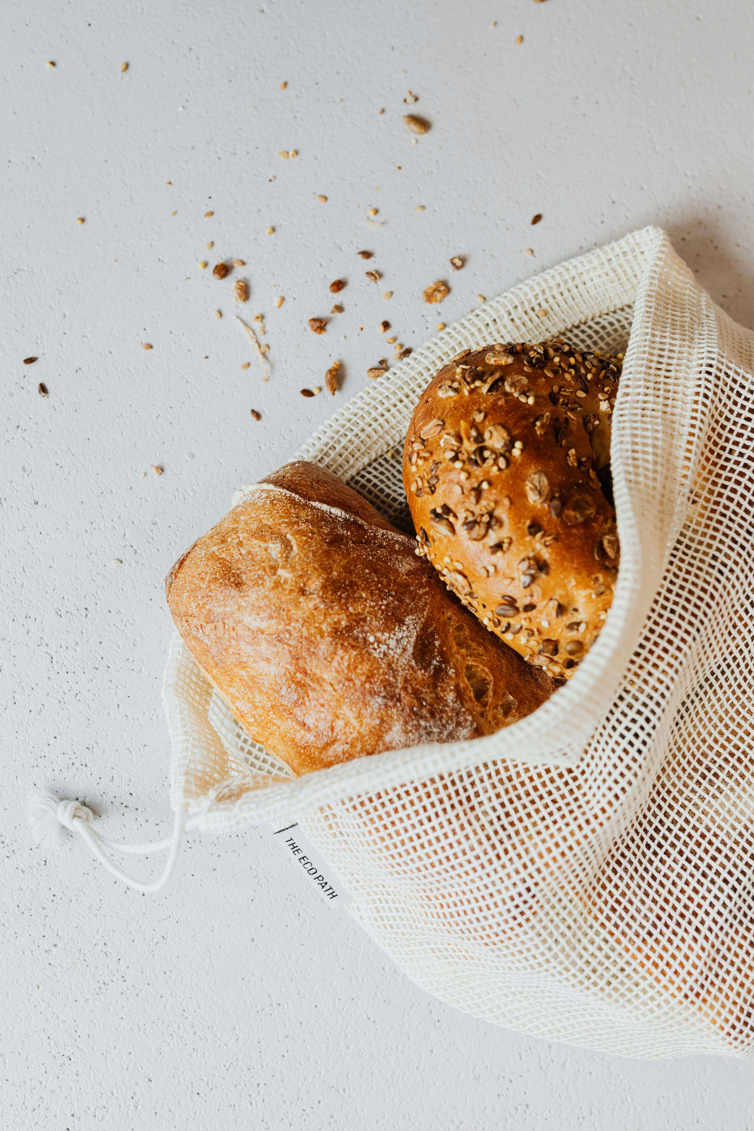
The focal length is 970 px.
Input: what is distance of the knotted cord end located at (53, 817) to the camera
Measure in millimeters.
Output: 342 mm
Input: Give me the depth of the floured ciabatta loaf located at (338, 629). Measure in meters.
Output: 0.271 m
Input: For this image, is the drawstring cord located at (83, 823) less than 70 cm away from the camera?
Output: yes
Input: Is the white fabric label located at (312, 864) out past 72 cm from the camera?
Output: no
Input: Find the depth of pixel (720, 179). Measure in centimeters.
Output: 33.2 cm
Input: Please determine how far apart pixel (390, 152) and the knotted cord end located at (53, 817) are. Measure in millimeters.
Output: 259 mm
